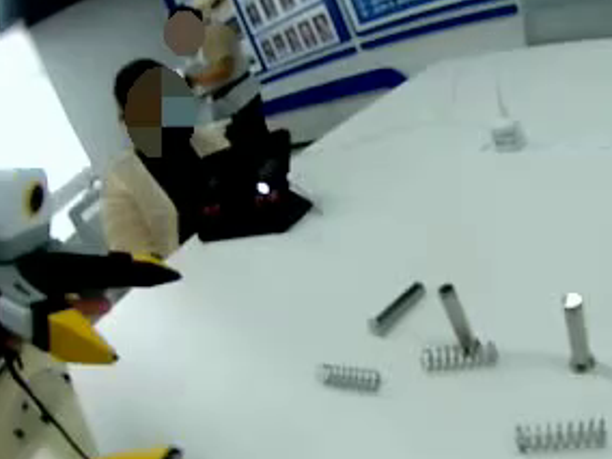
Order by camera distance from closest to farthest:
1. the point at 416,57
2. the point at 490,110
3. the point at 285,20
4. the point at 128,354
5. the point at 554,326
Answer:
the point at 554,326, the point at 128,354, the point at 490,110, the point at 416,57, the point at 285,20

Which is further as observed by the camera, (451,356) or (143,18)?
(143,18)

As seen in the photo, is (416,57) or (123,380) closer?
(123,380)

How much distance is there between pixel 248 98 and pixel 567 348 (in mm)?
2430

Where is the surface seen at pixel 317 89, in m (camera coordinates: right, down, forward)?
(0.056, -1.079, 3.408)

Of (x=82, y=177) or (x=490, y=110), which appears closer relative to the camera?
(x=490, y=110)

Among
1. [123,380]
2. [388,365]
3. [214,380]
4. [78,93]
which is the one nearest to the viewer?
[388,365]

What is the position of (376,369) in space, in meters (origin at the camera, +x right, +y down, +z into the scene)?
(0.050, 0.106, 0.329)

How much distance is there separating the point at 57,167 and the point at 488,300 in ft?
14.569

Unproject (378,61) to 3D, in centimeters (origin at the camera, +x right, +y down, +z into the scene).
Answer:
(43.3, -111.4, 283.0)

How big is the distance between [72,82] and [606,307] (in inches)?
183.61

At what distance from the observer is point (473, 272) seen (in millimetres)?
365

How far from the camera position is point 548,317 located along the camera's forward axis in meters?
0.279

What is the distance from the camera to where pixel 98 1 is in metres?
3.882

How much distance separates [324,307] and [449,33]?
7.751 ft

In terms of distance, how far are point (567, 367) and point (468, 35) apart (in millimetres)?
2423

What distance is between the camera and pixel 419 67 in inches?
103.77

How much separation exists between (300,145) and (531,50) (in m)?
3.094

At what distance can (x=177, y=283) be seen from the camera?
0.680 metres

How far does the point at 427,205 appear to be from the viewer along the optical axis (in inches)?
19.90

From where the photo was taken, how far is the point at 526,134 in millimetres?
547

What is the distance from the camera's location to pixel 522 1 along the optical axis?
1680mm

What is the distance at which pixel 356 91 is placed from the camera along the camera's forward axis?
3.138 metres
